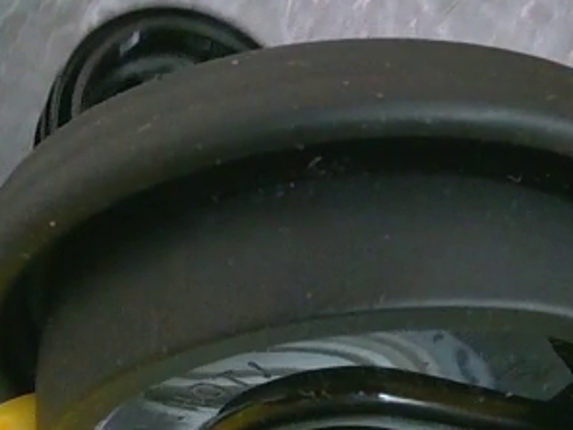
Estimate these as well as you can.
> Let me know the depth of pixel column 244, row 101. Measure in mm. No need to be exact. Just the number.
62
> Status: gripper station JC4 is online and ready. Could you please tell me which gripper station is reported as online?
The gripper station reported as online is JC4.
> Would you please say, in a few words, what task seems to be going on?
Unclear; perhaps handling a dark round object
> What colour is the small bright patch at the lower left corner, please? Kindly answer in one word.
Yellow
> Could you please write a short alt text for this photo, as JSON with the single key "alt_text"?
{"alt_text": "Close-up of a large dark curved rim with glossy black parts and a mottled grey surface behind it"}
